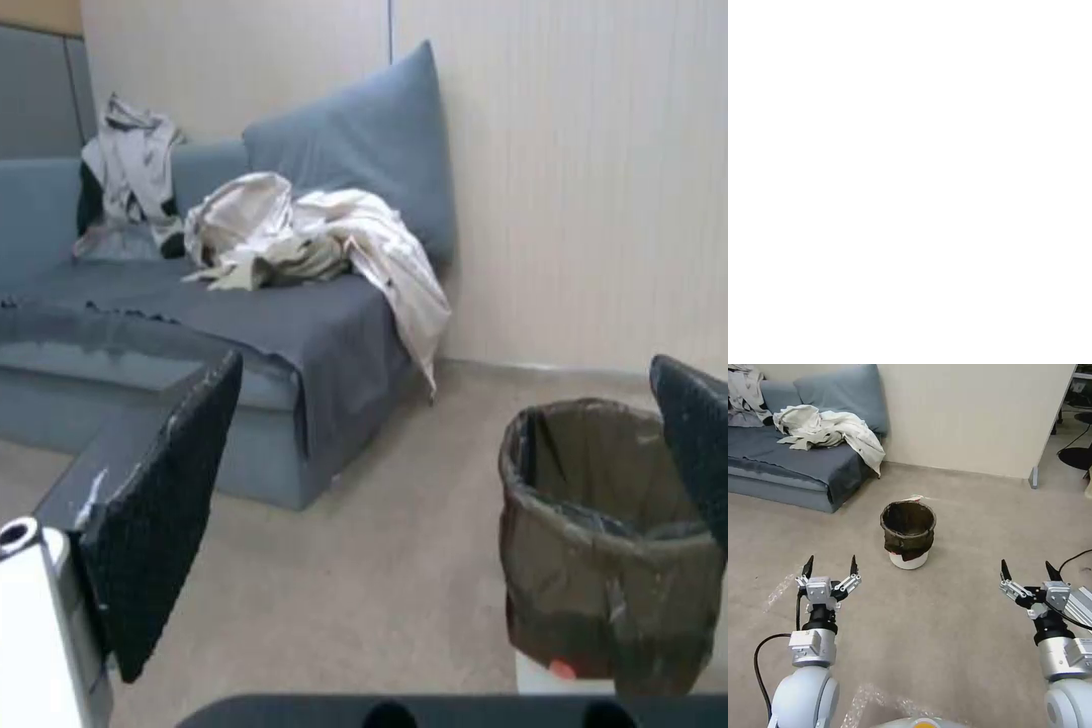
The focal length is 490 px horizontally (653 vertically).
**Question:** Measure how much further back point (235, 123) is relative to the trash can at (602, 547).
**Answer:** The front-to-back separation from the trash can at (602, 547) back to point (235, 123) is 4.2 ft.

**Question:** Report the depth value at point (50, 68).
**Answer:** The range from the camera to point (50, 68) is 6.0 ft.

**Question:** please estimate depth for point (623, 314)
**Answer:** Point (623, 314) appears at a camera distance of 4.4 ft.

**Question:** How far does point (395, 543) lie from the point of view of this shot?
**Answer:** The photo places point (395, 543) at a depth of 2.9 ft.

